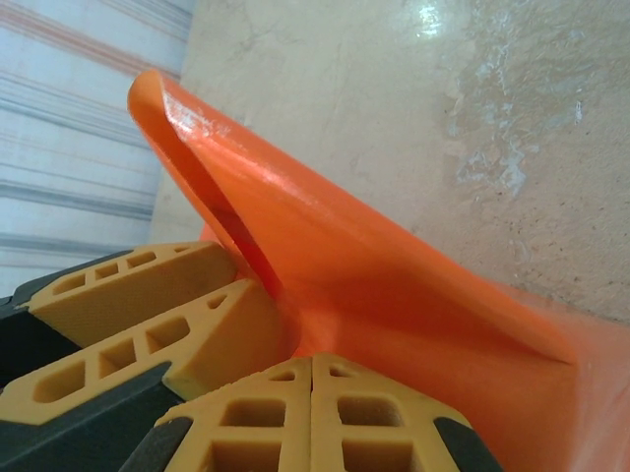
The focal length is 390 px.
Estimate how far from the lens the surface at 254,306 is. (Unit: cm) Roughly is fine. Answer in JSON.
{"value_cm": 11}
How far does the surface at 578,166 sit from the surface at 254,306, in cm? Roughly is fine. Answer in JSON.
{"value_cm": 18}
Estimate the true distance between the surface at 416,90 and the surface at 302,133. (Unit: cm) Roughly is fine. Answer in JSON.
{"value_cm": 12}
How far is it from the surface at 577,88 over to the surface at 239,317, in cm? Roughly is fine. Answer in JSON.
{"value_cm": 21}
